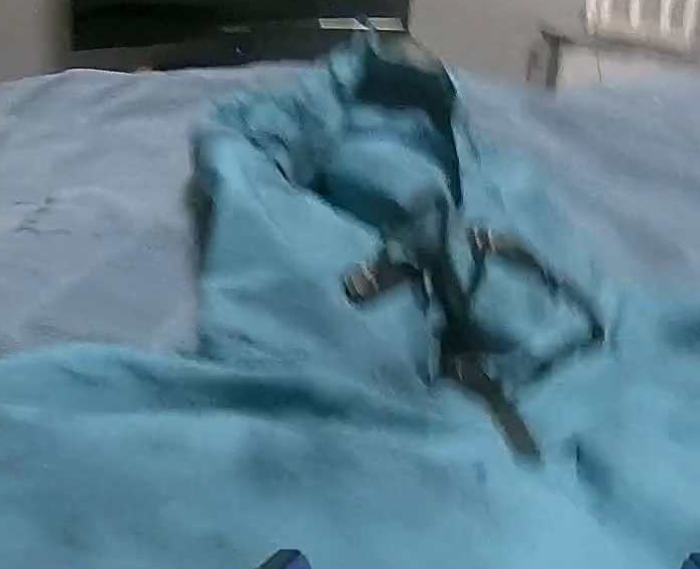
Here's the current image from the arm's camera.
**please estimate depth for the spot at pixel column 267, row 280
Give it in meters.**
roughly 0.352 m

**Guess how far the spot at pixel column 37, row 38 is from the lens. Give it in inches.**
roughly 71.5 in

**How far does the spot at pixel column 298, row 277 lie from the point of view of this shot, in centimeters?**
roughly 35.8 cm

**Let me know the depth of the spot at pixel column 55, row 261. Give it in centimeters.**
roughly 46.5 cm

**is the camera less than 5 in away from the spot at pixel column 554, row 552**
nope

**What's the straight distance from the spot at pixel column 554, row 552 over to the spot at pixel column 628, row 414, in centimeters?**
roughly 16.5 cm

